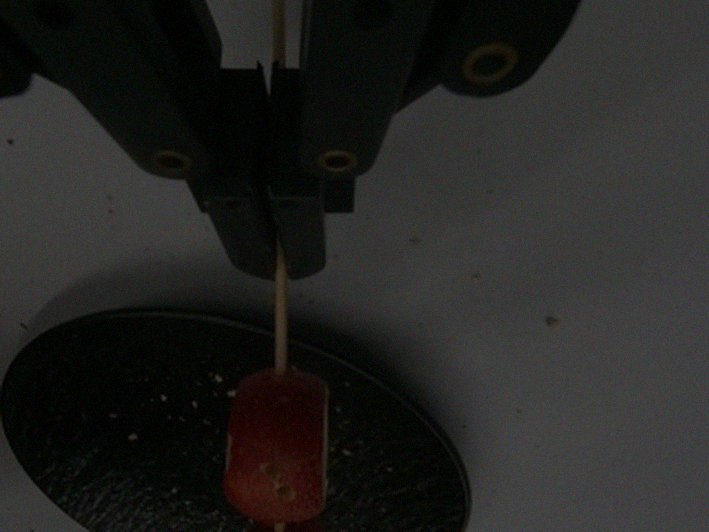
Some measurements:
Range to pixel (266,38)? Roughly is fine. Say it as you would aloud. One hundred twenty millimetres.
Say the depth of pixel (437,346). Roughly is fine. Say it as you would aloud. One hundred eighty-one millimetres.
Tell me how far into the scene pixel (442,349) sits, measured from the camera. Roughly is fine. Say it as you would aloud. One hundred eighty-one millimetres.
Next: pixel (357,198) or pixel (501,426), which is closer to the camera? Pixel (357,198).
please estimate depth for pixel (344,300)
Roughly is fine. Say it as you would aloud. One hundred seventy-three millimetres.
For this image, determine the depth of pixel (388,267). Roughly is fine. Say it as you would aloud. One hundred sixty-three millimetres.
